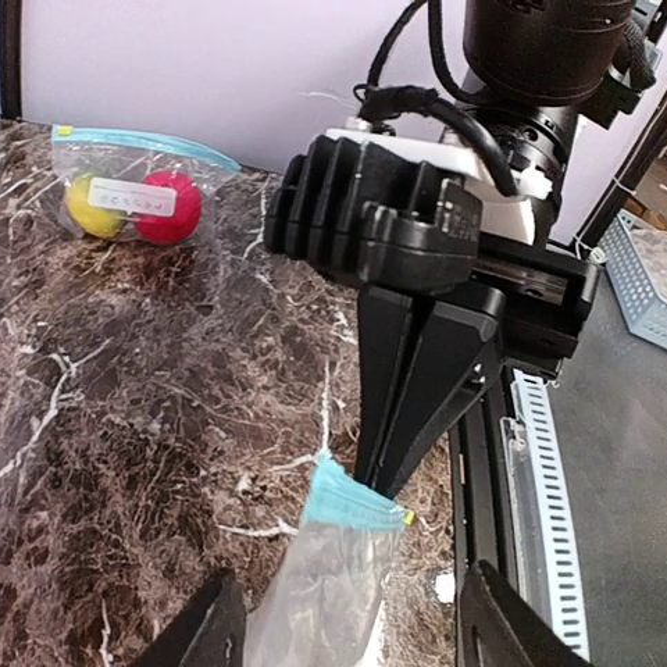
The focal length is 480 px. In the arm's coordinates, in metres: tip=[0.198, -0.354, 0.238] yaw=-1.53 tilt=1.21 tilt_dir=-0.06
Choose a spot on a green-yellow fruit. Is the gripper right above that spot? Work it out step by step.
Green-yellow fruit: at (102, 223)
Going straight down, the gripper lands at: (257, 666)
Offset right in the image ≈ -0.201 m
Offset up in the image ≈ 0.347 m
Image right, in the arm's axes = (cos(yaw), sin(yaw)) = (cos(-1.53), sin(-1.53)) = (0.041, -0.999)
Image up, in the arm's axes = (-sin(yaw), cos(yaw)) = (0.999, 0.041)
Move = offset right · image right + offset up · image up = -0.201 · (0.041, -0.999) + 0.347 · (0.999, 0.041) = (0.338, 0.215) m
Target = tip + move = (0.198, -0.354) + (0.338, 0.215) = (0.536, -0.139) m
Distance to move = √(0.338² + 0.215²) = 0.401 m
Lined up (within 0.02 m)? 0.401 ≥ 0.02, so no
